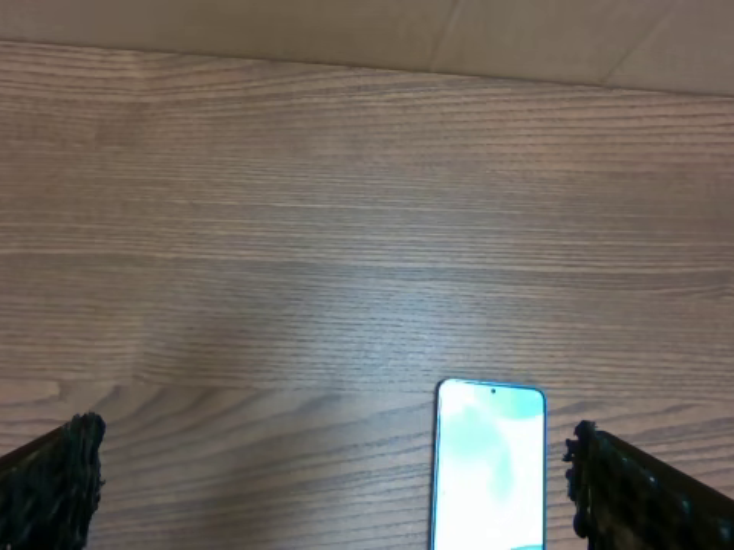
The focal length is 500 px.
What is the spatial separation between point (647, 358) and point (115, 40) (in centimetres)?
46.6

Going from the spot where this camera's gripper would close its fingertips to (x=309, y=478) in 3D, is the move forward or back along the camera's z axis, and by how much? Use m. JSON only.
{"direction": "forward", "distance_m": 0.232}

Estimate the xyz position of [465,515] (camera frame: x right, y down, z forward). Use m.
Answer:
(0.064, 0.158, 0.327)

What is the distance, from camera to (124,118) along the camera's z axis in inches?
14.40

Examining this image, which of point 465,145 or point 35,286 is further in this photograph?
point 465,145

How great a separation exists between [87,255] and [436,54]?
0.980ft

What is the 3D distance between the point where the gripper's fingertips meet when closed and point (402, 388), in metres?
0.258

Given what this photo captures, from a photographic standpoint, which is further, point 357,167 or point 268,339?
point 357,167

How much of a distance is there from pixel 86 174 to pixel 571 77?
0.387m

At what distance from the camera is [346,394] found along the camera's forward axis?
0.342 m

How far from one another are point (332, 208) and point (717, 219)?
30.7 centimetres

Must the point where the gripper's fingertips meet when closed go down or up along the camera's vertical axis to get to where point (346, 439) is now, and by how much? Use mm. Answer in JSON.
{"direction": "down", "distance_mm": 77}

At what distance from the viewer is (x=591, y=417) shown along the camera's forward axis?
360mm

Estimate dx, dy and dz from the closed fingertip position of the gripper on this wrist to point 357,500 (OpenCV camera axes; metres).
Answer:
(-0.001, 0.115, 0.233)

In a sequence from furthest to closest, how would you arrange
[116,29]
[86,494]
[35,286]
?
[116,29], [35,286], [86,494]

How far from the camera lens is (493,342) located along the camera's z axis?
1.191ft

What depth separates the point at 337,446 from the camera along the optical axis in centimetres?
33.4

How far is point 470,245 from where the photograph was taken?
377mm

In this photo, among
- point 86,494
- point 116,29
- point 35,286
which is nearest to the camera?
point 86,494

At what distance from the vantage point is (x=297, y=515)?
321mm

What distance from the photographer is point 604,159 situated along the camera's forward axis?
40.8cm

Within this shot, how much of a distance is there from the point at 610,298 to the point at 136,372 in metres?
0.346

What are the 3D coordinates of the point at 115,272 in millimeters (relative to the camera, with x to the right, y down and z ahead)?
(-177, -2, 340)

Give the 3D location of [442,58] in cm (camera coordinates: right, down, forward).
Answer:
(5.9, -16.9, 39.1)

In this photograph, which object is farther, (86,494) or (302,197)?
(302,197)

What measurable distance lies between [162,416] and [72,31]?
29.1 centimetres

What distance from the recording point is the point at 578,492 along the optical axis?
0.318ft
